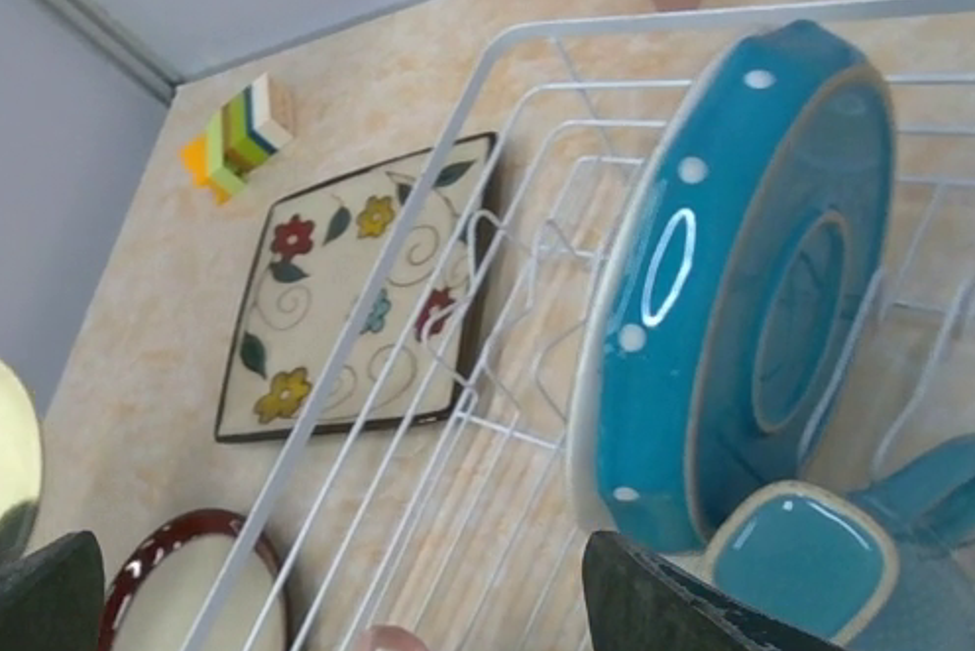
Operator: How far is the blue polka-dot plate at (712,270) from where the fingertips are, in millimeters? Answer in JSON.
Robot: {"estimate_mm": 148}
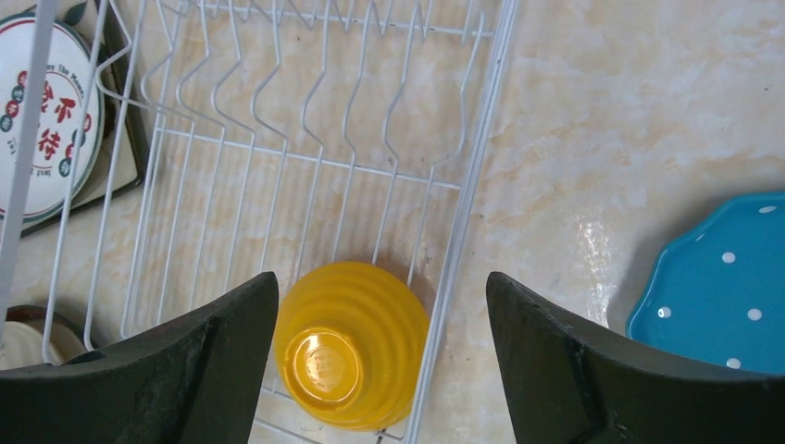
Operator: How far is the ribbed yellow bowl at (350,356) from where the fingertips are, in millimeters? Answer in JSON.
Robot: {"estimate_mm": 117}
